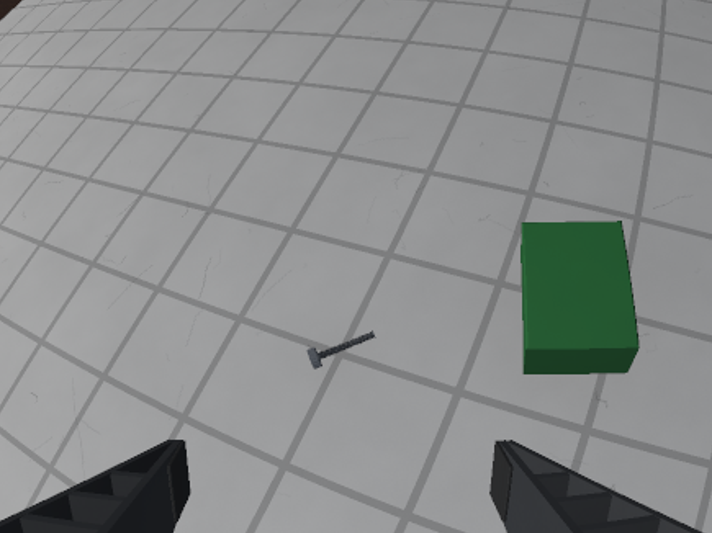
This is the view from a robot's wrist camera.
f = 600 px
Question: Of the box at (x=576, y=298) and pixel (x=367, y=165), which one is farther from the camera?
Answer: Pixel (x=367, y=165).

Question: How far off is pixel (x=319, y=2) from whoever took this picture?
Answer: 17.8 inches.

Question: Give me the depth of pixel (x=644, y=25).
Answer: 14.2 inches.

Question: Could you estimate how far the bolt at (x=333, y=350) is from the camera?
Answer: 10.5 inches.

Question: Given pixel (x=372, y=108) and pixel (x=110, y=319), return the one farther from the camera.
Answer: Pixel (x=372, y=108).

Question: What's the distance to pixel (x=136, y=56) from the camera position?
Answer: 18.5 inches.

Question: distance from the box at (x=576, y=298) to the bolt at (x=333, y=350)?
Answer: 4.3 inches.

